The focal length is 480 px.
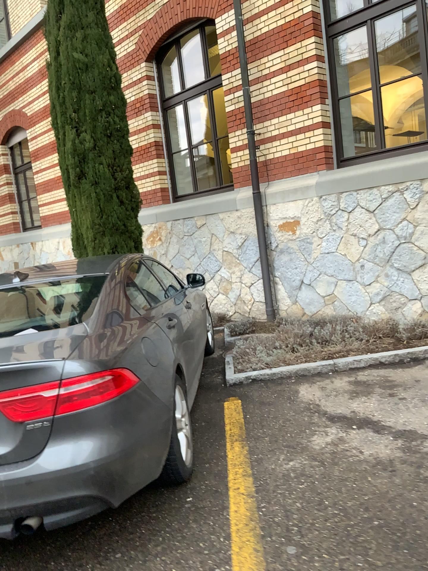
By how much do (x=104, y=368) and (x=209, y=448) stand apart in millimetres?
1180

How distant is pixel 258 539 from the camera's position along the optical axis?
2.19 m

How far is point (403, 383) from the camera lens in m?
3.75

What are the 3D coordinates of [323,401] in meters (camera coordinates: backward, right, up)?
(-3.68, 0.85, -0.94)

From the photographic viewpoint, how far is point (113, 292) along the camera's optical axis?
284cm

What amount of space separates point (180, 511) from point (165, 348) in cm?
86

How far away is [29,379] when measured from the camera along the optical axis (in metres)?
2.06

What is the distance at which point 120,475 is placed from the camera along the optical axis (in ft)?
7.18

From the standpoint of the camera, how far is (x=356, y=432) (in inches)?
121

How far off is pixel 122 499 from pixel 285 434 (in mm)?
1207

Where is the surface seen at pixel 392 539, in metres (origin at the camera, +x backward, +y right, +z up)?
(-2.05, 0.77, -1.12)

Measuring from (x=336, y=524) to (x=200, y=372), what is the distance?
106 inches

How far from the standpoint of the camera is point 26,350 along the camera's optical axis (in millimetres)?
2268

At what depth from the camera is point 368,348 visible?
4.65 meters

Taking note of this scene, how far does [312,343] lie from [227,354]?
86 centimetres

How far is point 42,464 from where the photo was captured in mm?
2021

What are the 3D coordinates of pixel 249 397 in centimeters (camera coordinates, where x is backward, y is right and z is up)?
(-406, 31, -100)

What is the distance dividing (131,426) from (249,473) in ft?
3.08
